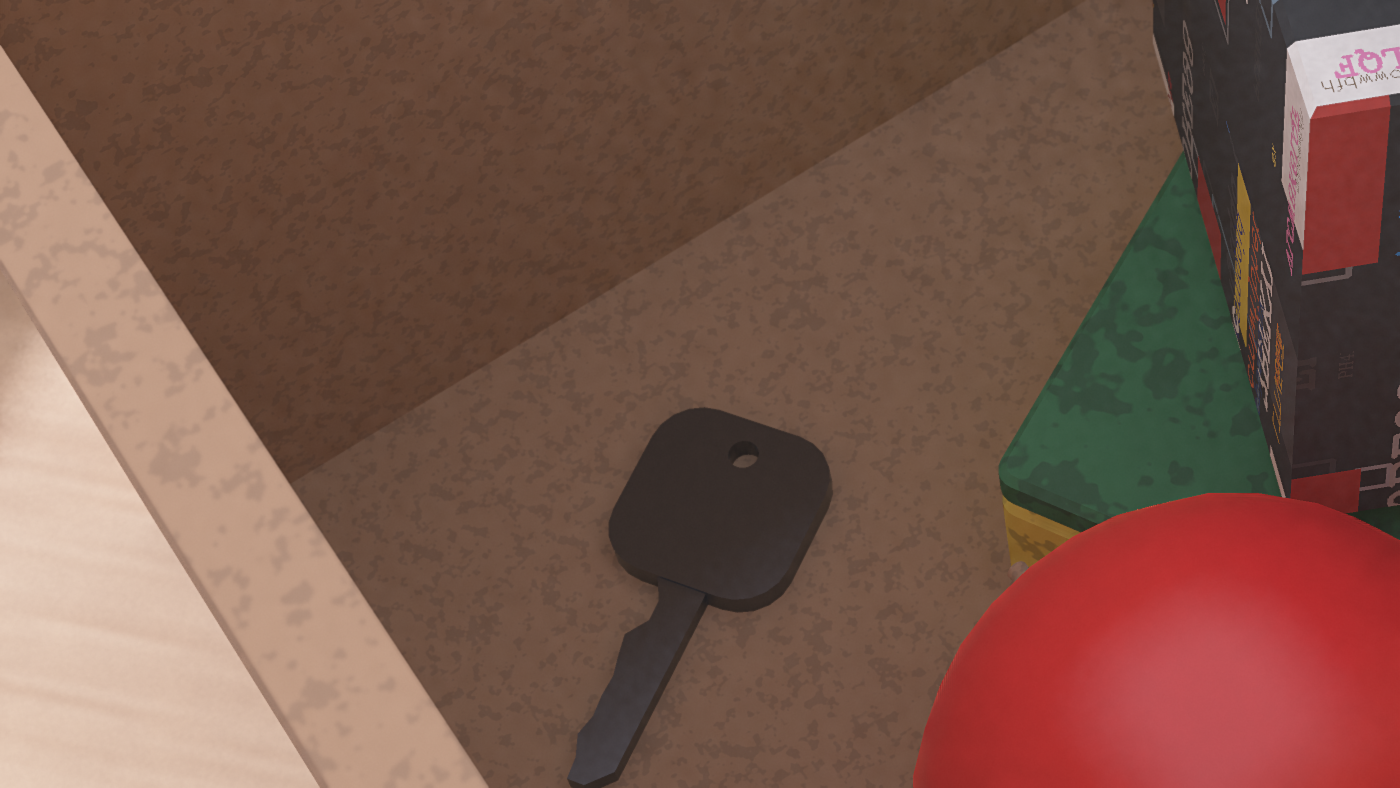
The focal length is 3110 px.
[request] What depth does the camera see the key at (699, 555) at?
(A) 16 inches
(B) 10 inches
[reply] A
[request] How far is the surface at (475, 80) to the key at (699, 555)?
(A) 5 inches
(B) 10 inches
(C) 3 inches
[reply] C
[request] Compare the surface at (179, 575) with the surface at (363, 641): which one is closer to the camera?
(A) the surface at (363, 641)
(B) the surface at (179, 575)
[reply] A
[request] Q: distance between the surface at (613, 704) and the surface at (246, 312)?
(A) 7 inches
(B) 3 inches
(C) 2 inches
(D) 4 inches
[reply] B
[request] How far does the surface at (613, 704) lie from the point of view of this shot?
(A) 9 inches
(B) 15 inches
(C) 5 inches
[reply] B
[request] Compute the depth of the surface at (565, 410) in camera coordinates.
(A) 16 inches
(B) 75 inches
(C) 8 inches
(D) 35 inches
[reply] A
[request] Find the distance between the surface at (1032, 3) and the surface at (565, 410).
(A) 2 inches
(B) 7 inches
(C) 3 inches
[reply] C
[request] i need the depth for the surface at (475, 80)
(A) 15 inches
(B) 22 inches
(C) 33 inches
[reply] A
